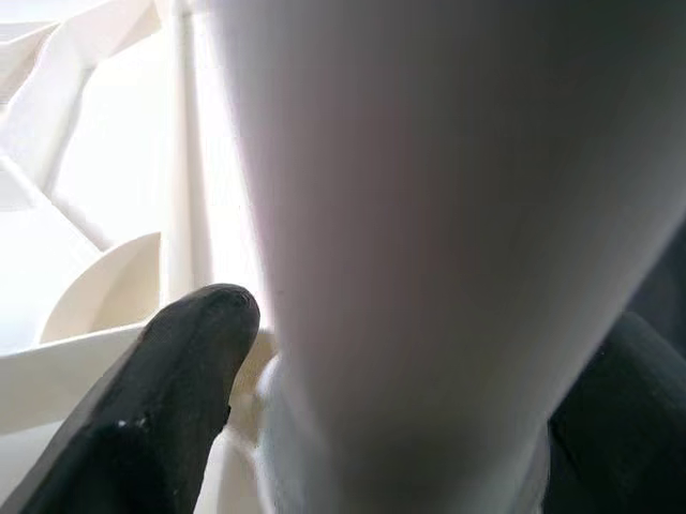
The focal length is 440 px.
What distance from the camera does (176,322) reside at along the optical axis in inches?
2.76

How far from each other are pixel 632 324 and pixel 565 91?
0.036 m

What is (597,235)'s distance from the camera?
7.5cm

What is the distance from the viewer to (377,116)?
2.47 inches

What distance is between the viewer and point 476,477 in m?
0.063

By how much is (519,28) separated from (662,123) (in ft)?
0.134

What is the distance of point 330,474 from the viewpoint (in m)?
0.064

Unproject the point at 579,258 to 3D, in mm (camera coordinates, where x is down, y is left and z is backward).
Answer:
(1, -39, -71)

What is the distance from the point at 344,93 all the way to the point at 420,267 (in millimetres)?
30

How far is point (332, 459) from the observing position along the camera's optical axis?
0.064 m

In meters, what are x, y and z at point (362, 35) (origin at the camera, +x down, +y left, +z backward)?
(-0.033, -0.003, -0.066)

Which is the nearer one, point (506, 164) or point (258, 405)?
point (506, 164)

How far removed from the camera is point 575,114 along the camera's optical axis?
64 millimetres

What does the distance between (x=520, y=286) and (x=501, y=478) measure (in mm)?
29

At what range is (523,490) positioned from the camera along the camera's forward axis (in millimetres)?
67

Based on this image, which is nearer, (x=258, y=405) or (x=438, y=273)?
(x=438, y=273)

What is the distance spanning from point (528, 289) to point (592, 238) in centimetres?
1.7

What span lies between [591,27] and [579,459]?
0.064 meters

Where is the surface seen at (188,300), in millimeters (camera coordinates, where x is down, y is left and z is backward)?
(13, 39, -112)

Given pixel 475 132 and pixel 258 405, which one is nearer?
pixel 475 132

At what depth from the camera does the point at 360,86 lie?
0.214 ft
